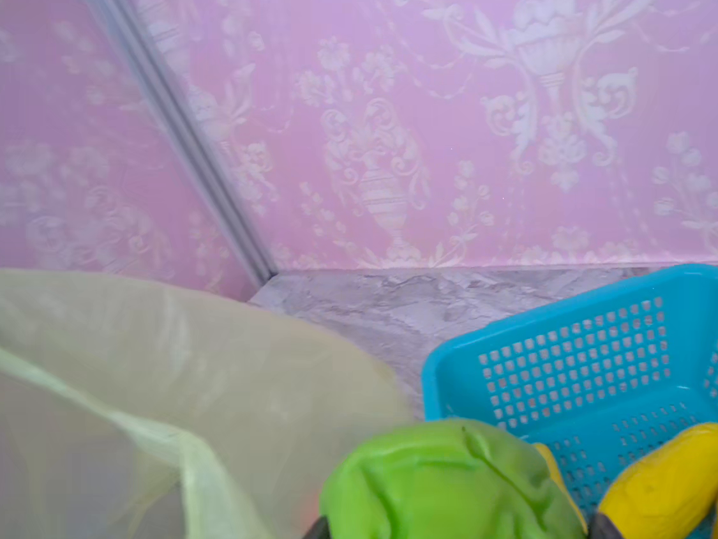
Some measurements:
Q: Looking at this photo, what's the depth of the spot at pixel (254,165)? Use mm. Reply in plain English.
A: The spot at pixel (254,165) is at a depth of 800 millimeters.
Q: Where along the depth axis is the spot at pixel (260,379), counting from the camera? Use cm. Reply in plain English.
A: The camera sees the spot at pixel (260,379) at a depth of 27.7 centimeters.
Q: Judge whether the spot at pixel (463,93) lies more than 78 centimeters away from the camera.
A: No
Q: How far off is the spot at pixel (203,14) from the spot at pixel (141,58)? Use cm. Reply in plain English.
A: In the real scene, the spot at pixel (141,58) and the spot at pixel (203,14) are separated by 13.6 centimeters, point to point.
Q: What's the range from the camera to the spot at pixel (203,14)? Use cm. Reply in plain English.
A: The spot at pixel (203,14) is at a depth of 68.6 centimeters.
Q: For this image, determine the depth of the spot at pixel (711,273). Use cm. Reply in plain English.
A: From the viewpoint of this photo, the spot at pixel (711,273) is 29.4 centimeters away.
